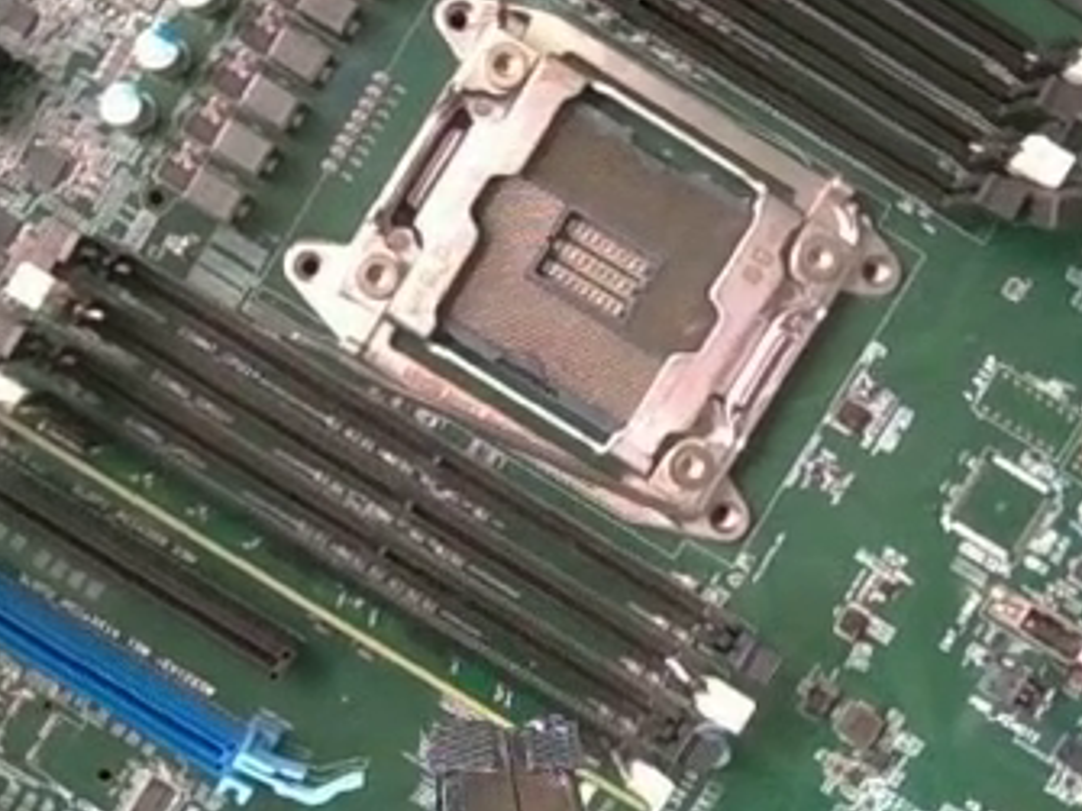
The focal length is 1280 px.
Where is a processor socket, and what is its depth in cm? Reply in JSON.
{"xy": [592, 273], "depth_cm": 24.6}
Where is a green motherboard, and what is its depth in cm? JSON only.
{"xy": [1002, 537], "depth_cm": 24.8}
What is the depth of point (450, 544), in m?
0.244
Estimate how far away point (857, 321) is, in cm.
24.7
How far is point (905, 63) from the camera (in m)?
0.243
